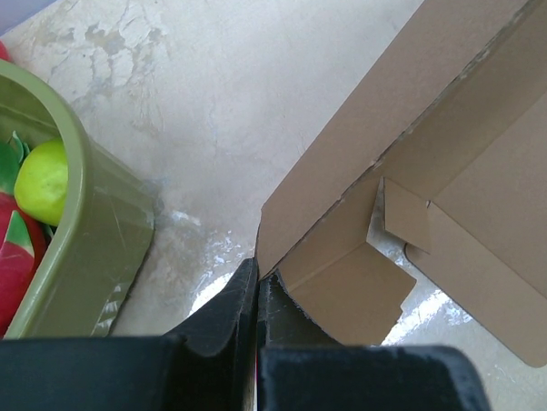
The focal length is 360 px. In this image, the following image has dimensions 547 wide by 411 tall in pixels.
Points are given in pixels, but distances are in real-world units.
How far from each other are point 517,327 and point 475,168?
150mm

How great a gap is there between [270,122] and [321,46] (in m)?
0.099

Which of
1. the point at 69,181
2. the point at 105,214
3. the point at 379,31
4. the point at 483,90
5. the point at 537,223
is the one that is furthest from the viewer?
the point at 379,31

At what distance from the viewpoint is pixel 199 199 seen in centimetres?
35.0

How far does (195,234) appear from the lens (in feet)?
1.130

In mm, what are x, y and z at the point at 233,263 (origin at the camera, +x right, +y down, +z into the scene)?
(-38, 55, 338)

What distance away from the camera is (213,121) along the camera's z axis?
14.29 inches

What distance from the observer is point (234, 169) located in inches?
13.91

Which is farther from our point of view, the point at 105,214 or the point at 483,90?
the point at 483,90

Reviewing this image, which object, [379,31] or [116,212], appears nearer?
[116,212]

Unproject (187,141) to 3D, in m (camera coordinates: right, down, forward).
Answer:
(-0.087, -0.065, 0.361)

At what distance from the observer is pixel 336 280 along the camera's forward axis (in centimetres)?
26.4

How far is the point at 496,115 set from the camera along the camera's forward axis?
282mm

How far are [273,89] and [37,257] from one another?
0.259 meters

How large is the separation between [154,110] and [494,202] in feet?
1.118

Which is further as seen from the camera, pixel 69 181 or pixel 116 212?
pixel 116 212

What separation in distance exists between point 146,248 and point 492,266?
31.9 centimetres

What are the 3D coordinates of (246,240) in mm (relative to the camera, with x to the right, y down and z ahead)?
(-26, 34, 341)

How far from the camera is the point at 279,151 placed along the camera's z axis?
0.354 metres

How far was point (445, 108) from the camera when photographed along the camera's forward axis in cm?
27.1

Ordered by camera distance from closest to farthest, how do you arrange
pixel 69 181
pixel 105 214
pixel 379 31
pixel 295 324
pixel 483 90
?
pixel 295 324, pixel 69 181, pixel 105 214, pixel 483 90, pixel 379 31

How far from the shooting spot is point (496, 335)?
0.314m

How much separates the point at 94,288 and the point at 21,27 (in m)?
0.333
